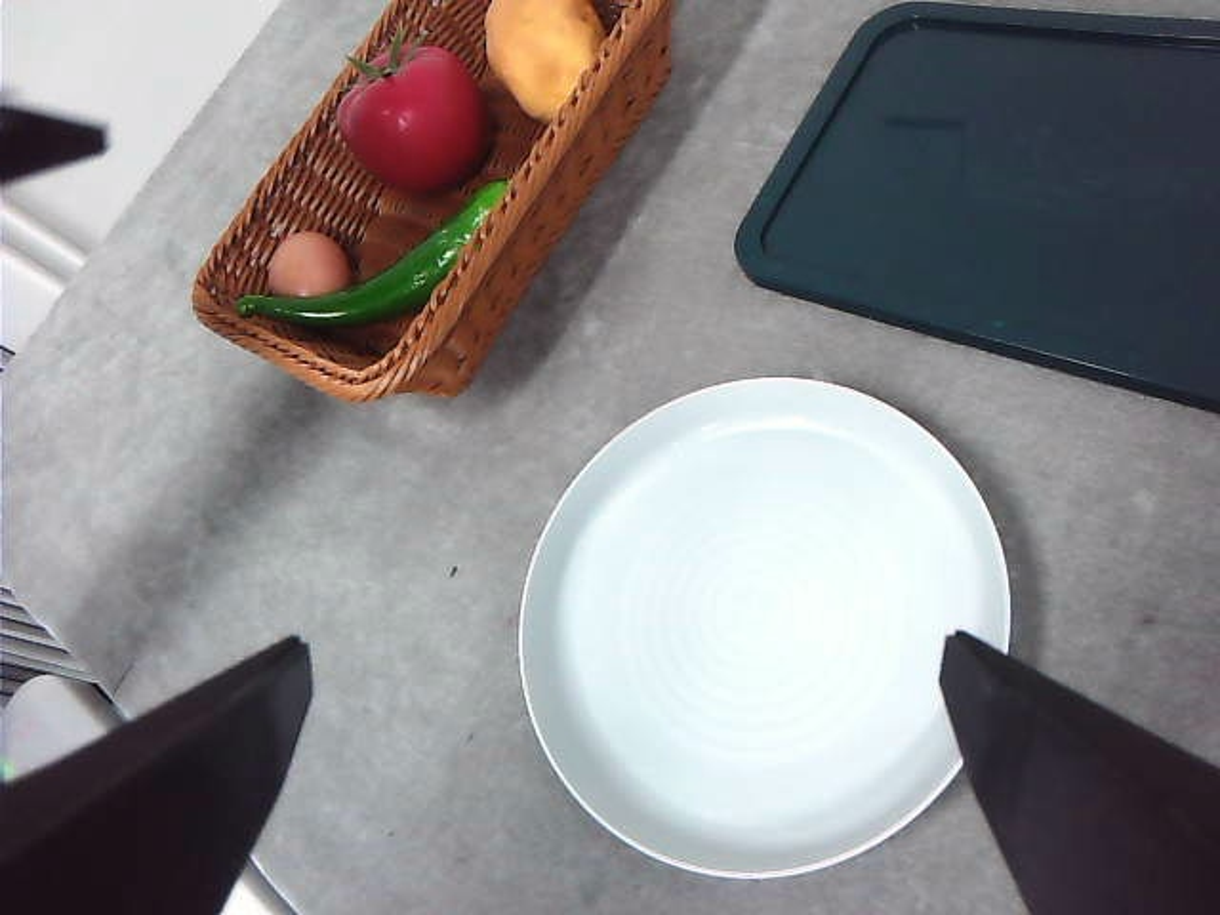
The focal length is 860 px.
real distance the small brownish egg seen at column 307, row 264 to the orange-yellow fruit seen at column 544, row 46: 7 inches
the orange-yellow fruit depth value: 17 inches
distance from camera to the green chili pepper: 18 inches
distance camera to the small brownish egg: 19 inches
